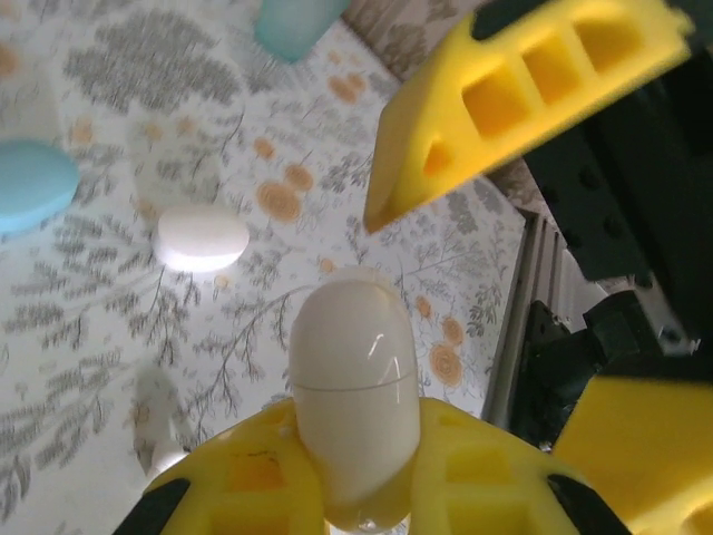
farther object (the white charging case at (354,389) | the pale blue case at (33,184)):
pale blue case
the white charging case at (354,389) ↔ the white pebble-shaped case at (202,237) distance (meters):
0.229
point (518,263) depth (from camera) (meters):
0.568
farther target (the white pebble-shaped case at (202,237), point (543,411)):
point (543,411)
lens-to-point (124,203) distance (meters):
0.274
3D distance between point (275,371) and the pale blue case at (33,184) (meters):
0.170
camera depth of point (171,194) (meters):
0.298
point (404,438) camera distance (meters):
0.066
